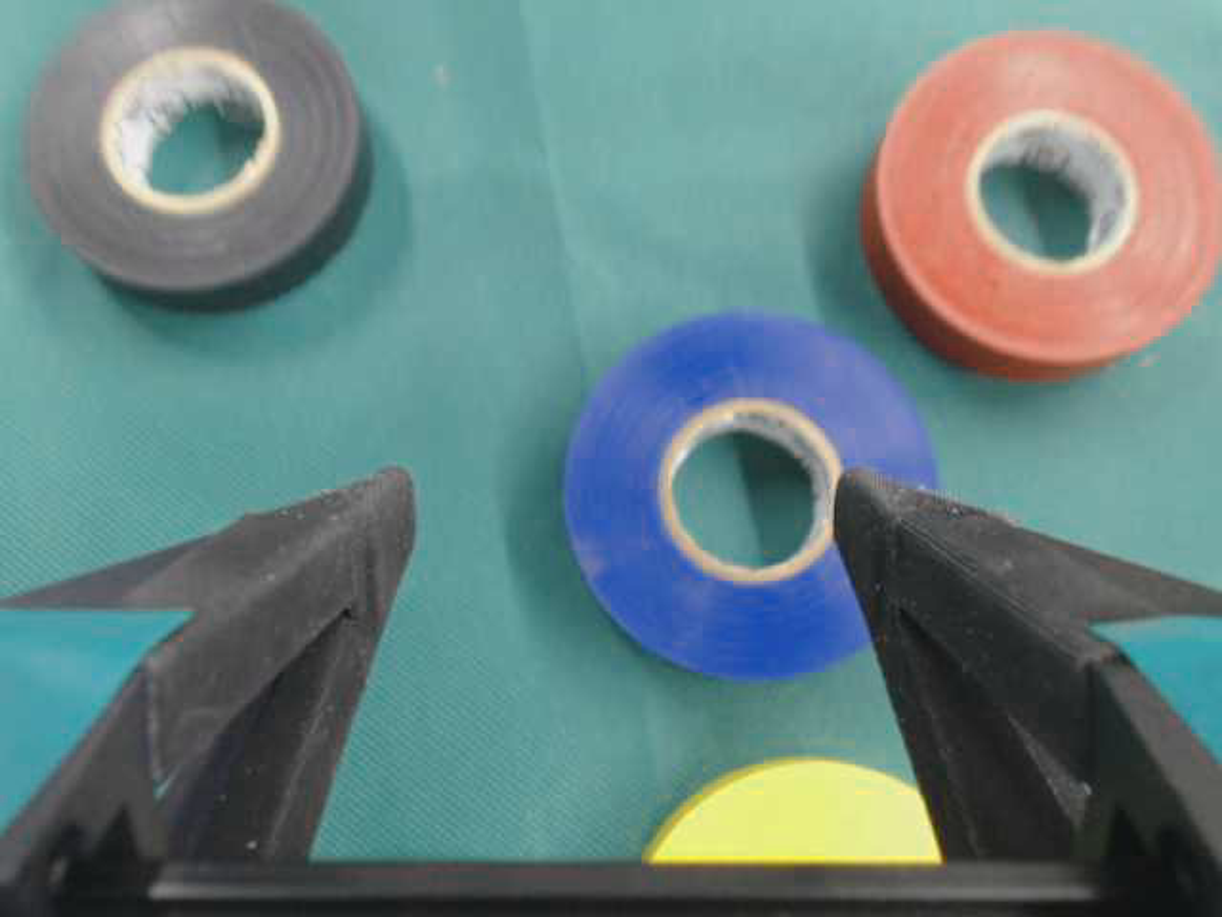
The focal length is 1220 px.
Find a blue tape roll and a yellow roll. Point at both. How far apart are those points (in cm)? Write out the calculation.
Blue tape roll: at (787, 381), depth ≈ 24.4 cm
Yellow roll: at (791, 810), depth ≈ 22.9 cm
Offset in the image plane ≈ 8.2 cm
Depth offset = 24.4 − 22.9 = 1.5 cm
Straight-line distance = √(offset in the image plane² + depth offset²) = √(8.2² + 1.5²) = 8.3 cm
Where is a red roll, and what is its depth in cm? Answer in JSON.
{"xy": [1058, 104], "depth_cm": 25.9}
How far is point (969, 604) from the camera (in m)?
0.120
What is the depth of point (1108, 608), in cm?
10.5
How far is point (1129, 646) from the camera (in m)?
0.096
